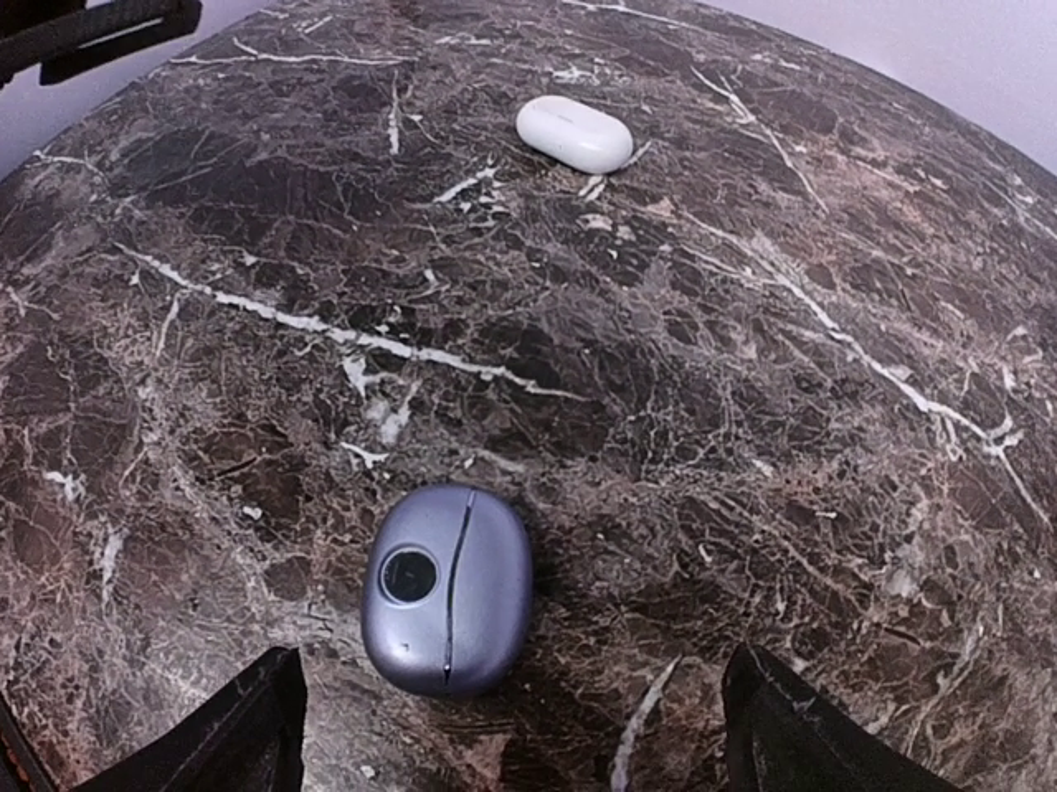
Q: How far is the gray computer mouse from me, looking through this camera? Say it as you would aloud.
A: one hundred thirty-nine millimetres
